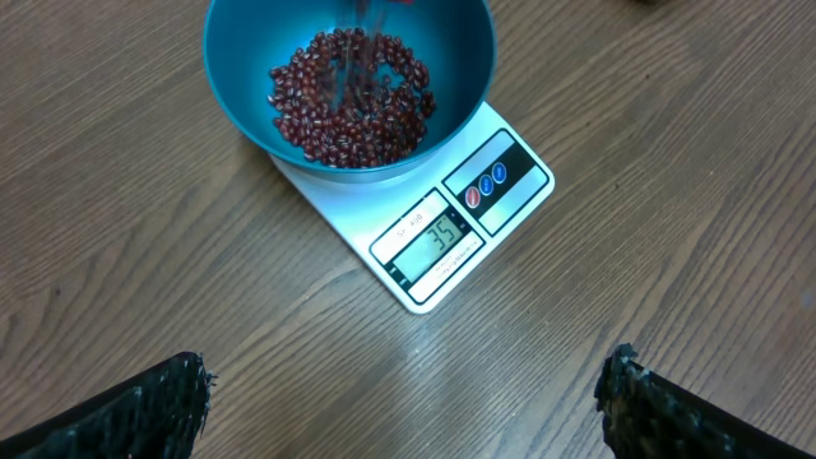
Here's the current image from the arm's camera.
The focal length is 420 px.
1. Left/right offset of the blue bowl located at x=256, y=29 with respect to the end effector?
left: 100 mm
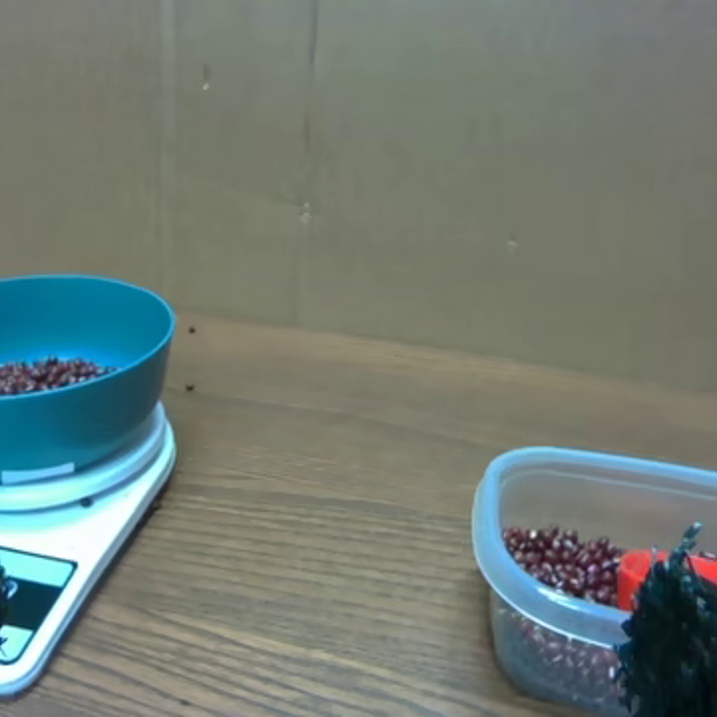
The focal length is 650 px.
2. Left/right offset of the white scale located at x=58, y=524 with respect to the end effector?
left: 140 mm
